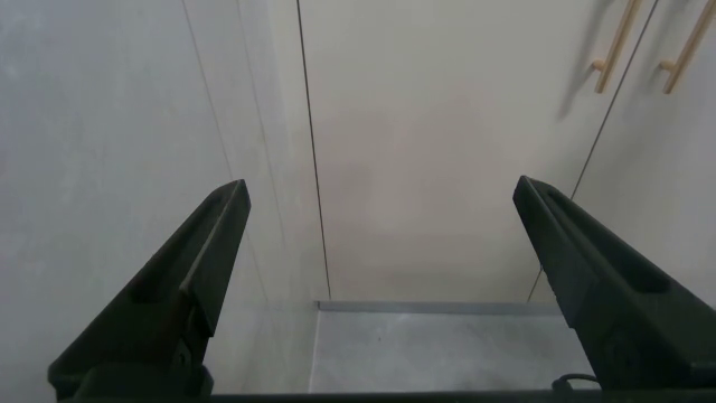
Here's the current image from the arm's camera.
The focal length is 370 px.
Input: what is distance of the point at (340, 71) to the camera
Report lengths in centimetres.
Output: Approximately 43.5cm.
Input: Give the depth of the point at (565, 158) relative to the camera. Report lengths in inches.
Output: Maybe 20.3in.
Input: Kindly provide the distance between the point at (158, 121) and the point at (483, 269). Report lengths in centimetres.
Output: Just about 61.9cm.
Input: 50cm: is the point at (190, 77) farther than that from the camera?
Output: nope
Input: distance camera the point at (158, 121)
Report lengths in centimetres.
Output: Roughly 19.3cm from the viewpoint.
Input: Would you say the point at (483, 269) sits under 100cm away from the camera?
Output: yep
